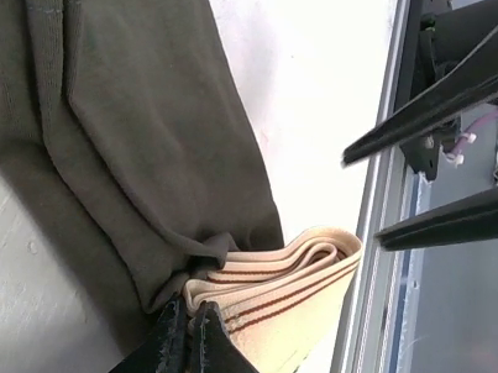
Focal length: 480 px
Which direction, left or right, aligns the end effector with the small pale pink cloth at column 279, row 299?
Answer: That's right.
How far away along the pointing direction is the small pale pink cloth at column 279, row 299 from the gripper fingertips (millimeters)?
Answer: Roughly 5mm ahead of the tips.
